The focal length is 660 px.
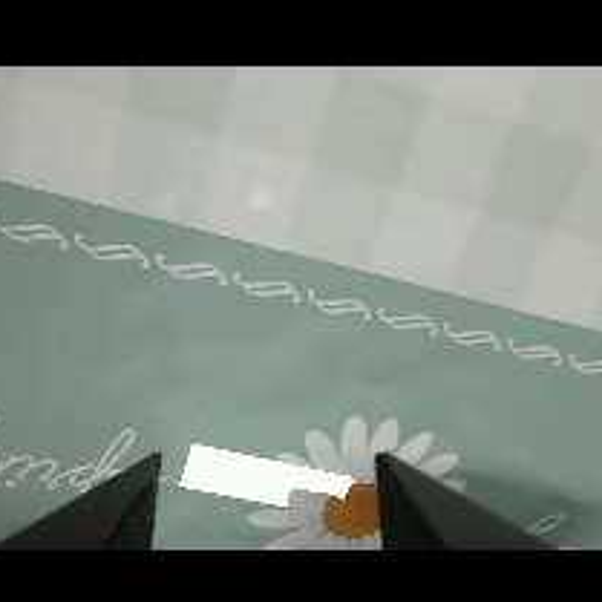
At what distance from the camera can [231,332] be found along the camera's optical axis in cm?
31.7

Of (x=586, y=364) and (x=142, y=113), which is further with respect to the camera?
(x=586, y=364)

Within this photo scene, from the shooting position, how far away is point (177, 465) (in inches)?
13.39

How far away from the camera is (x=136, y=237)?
0.961 ft

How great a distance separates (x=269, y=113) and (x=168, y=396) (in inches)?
5.61

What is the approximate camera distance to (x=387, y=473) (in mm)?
181

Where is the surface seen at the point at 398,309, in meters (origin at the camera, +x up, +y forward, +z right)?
(-0.004, 0.325, 0.048)

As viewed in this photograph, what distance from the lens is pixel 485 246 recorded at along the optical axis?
12.58 inches

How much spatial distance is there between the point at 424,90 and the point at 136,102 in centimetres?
12.1

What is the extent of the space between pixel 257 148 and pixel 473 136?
0.10 m

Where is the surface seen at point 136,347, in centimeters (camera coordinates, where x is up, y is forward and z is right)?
(-2.2, 31.2, -7.9)

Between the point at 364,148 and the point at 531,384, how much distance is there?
0.16 meters

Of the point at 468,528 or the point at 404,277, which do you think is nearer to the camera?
the point at 468,528

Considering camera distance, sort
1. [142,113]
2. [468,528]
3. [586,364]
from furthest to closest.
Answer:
[586,364], [142,113], [468,528]

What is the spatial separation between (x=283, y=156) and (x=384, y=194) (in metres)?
0.05

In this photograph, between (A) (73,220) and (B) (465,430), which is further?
(B) (465,430)

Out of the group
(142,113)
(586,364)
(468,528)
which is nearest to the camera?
(468,528)

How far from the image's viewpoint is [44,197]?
280mm

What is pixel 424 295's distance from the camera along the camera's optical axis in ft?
1.06

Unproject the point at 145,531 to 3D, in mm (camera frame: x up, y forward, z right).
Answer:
(-62, 171, -42)

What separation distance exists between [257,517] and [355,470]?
0.06 metres

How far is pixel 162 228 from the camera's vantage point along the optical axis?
0.29 m

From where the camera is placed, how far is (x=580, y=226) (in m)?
0.32
